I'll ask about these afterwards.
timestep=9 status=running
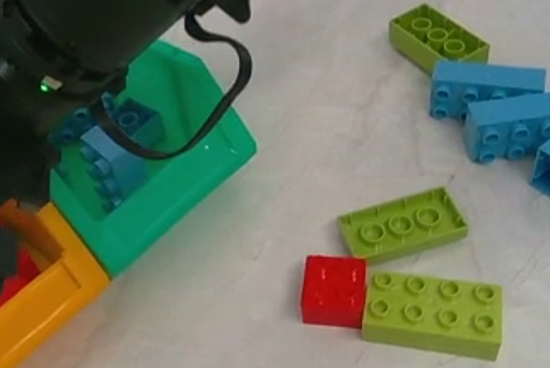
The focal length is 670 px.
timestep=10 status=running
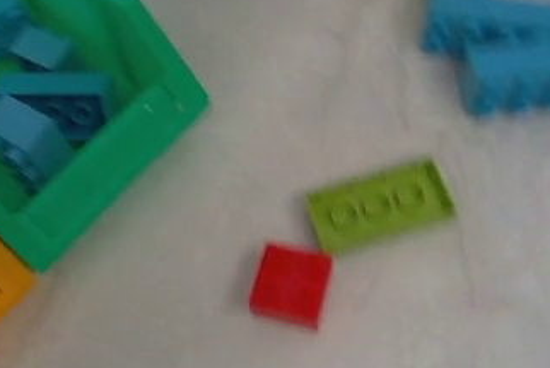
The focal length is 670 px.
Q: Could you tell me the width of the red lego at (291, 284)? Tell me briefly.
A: The physical width of the red lego at (291, 284) comes out to 3.1 centimeters.
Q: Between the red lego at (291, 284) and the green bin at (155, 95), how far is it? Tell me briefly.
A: The distance from the green bin at (155, 95) to the red lego at (291, 284) is 11.1 centimeters.
